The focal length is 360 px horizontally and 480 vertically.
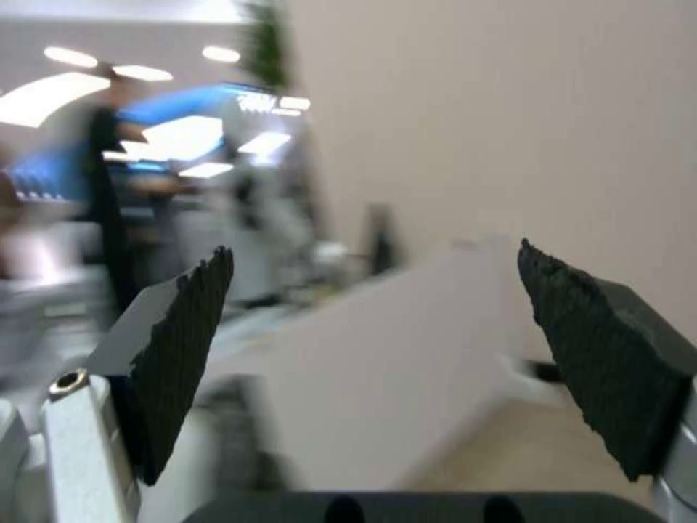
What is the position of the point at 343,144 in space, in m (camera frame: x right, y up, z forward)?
(-0.022, 0.449, 1.794)

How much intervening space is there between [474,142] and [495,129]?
8.2 centimetres

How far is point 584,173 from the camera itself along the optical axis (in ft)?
3.072

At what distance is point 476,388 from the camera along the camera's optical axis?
1.105m

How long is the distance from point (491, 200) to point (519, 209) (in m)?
0.096

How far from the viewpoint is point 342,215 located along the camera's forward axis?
6.448 ft

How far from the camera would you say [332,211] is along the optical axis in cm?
204.5

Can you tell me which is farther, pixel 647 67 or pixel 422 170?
pixel 422 170

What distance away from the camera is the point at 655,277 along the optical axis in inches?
33.86

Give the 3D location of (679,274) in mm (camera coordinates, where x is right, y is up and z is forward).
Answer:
(775, -19, 822)

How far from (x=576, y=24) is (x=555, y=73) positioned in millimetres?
94

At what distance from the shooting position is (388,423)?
0.917 meters

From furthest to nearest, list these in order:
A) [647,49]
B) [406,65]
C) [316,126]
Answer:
1. [316,126]
2. [406,65]
3. [647,49]

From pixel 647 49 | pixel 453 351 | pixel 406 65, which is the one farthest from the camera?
pixel 406 65

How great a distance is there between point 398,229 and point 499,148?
571mm

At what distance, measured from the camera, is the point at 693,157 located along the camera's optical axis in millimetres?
763

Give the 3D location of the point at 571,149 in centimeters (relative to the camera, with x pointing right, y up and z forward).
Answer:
(60.1, 23.1, 94.9)

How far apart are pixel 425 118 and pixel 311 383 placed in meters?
0.884

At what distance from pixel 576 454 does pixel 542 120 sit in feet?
2.153

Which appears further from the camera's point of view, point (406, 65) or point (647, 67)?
point (406, 65)

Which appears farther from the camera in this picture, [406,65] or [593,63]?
[406,65]

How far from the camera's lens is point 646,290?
87.9cm

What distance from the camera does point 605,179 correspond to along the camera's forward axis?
0.901 metres
